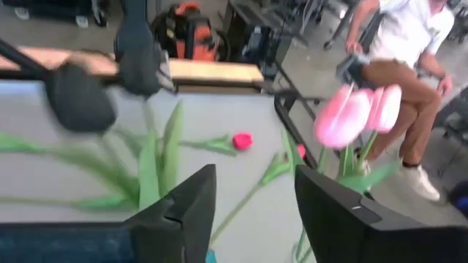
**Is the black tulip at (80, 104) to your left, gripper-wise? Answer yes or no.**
Yes.

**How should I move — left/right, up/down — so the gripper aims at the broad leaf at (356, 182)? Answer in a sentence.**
Correction is 11.4 cm right and 7.7 cm down.

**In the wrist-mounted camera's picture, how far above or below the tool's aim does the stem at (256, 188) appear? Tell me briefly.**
Estimate: 21.9 cm down.

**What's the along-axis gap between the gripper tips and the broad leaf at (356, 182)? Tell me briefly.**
About 11.3 cm, forward only.

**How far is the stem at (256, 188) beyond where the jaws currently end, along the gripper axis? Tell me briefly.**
Roughly 31.3 cm.

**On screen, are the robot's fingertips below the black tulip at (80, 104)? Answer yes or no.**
Yes.

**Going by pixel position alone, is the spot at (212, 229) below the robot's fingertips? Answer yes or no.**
Yes.

